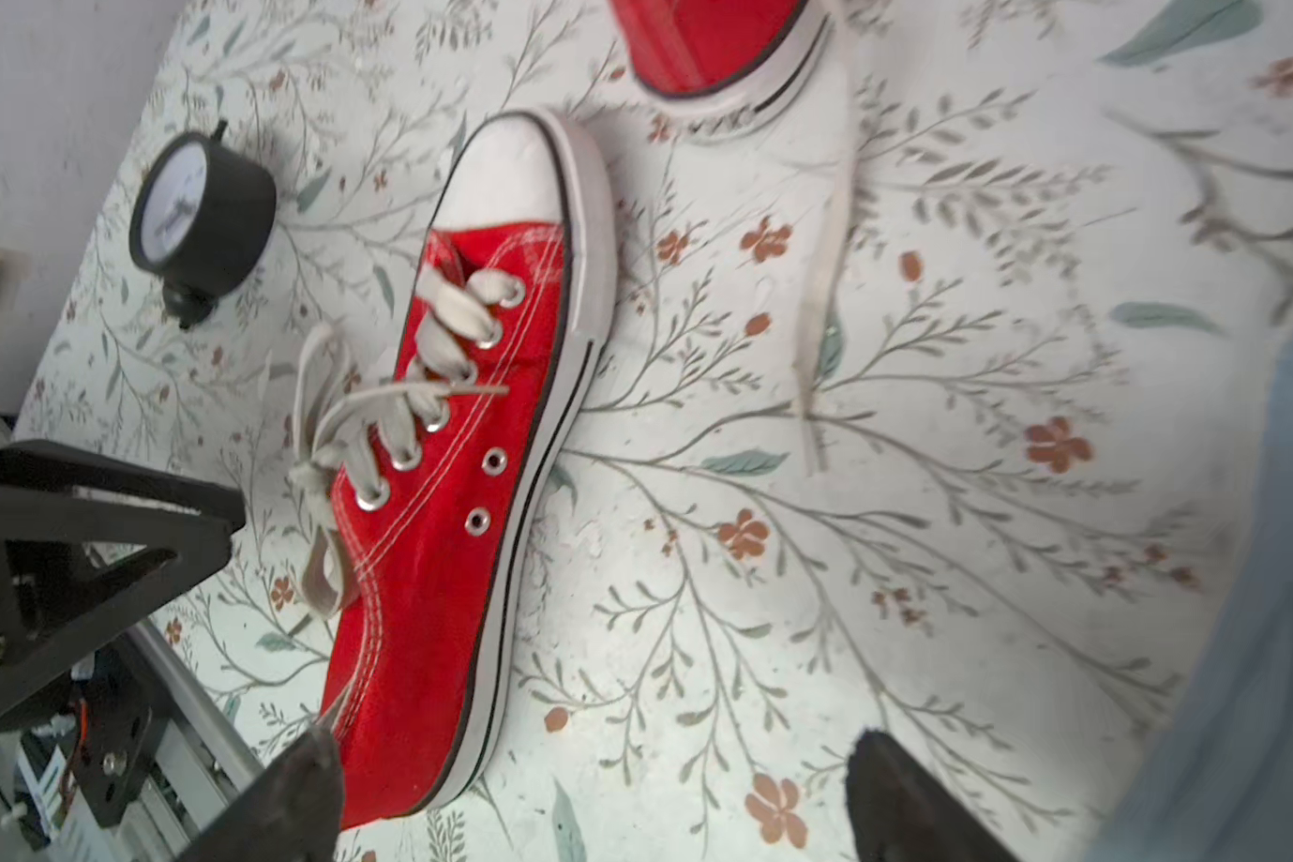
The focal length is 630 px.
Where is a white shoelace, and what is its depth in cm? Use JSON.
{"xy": [338, 417], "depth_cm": 20.6}
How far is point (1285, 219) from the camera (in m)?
0.155
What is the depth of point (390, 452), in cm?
20.3
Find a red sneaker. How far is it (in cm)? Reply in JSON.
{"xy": [719, 7], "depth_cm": 19.5}
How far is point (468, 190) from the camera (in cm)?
24.6
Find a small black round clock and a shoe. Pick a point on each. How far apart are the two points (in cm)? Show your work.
Small black round clock: pixel (206, 203), depth ≈ 35.4 cm
Shoe: pixel (426, 457), depth ≈ 20.5 cm
Offset across the image ≈ 20.5 cm
Depth offset = 35.4 - 20.5 = 14.9 cm
Straight-line distance = √(offset across the image² + depth offset²) = √(20.5² + 14.9²) = 25.3 cm
